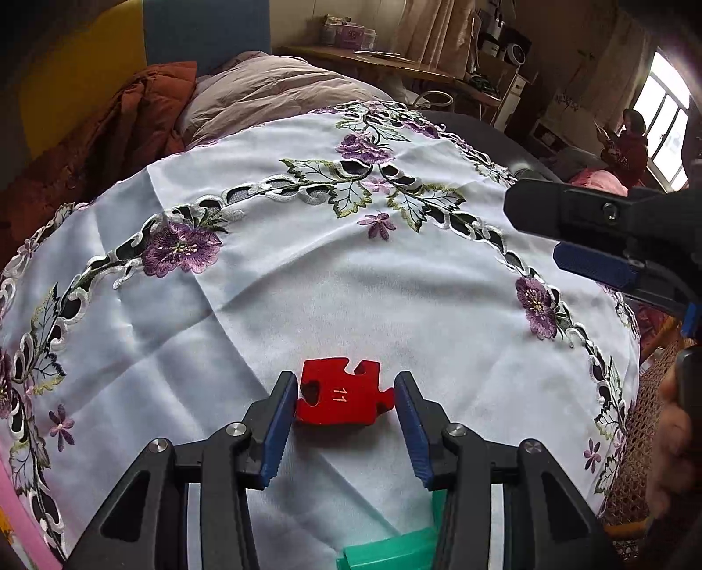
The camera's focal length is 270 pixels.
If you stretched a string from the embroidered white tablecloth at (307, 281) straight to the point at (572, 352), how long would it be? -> Measured in 3D, the distance from the embroidered white tablecloth at (307, 281) to the point at (572, 352) is 9.0 inches.
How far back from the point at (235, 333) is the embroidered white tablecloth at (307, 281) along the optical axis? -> Relative to the camera, the embroidered white tablecloth at (307, 281) is deeper than the point at (235, 333) by 1.0 inches.
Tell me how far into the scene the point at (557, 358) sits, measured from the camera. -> The camera depth at the point at (557, 358) is 6.5 inches.
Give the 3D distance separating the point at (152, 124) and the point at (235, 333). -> Between the point at (152, 124) and the point at (235, 333), the distance is 17.4 inches.
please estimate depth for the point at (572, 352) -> Seen from the camera, the point at (572, 352) lies at a depth of 6.7 inches.
